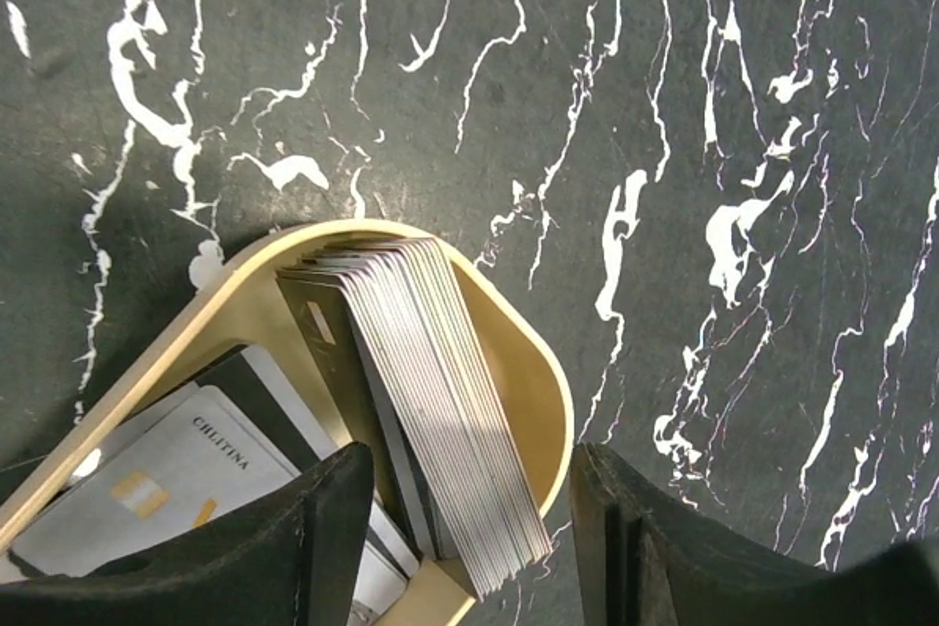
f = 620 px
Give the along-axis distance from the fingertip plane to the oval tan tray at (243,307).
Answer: Approx. 3.6 centimeters.
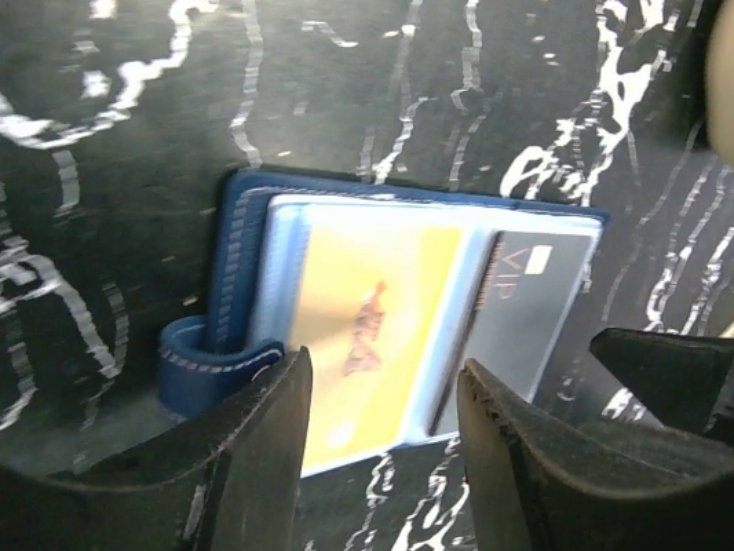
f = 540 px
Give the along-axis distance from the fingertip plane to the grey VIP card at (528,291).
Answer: Approx. 5.1 centimeters.
